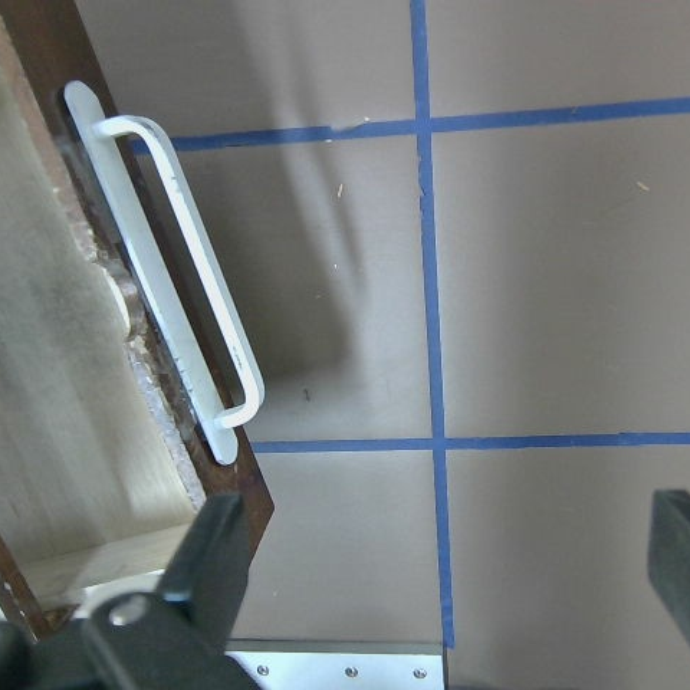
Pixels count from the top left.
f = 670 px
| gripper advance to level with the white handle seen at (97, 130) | 17.7 cm. |
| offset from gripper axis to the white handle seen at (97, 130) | Left by 15.7 cm / up by 10.4 cm. |
